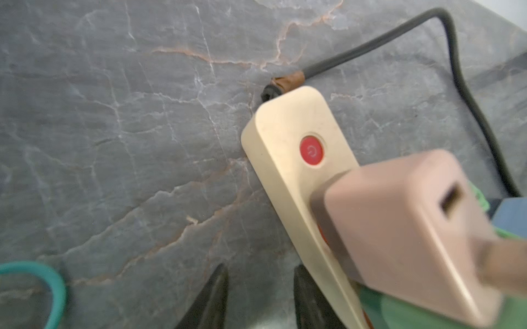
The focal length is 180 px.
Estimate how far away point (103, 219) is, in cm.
8.5
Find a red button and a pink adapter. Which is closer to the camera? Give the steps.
Red button: pixel (312, 150), depth ≈ 9.4 cm
Pink adapter: pixel (400, 228), depth ≈ 5.0 cm
Comparison: 5.0 < 9.4
Closer to the camera: pink adapter
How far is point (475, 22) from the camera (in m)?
0.256
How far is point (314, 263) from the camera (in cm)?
9.7
